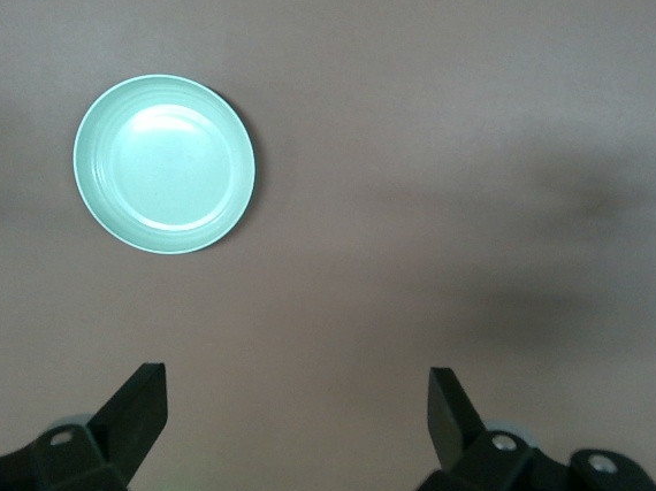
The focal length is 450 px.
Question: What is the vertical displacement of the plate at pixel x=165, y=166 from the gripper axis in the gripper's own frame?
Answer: 3.8 in up.

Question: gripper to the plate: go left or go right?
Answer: Left, no doubt.

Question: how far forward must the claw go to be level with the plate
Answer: About 14.1 in along the axis.

